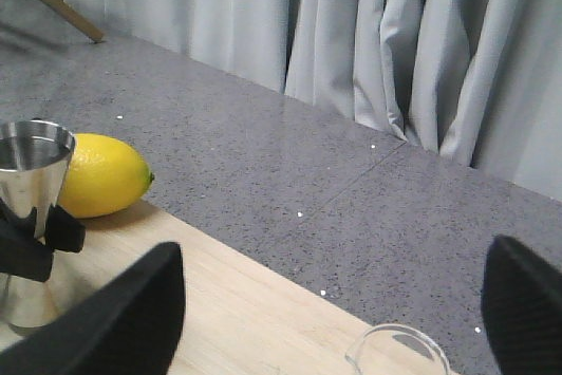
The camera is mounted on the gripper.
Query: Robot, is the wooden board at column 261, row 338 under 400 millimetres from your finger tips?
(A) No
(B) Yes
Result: B
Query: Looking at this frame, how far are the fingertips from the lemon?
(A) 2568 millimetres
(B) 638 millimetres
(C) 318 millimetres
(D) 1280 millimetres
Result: C
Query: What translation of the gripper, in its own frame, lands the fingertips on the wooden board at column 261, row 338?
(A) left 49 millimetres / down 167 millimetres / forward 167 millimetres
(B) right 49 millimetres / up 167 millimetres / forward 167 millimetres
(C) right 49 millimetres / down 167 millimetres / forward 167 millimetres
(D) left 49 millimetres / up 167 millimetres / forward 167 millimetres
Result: A
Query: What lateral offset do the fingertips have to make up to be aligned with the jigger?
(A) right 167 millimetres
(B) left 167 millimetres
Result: B
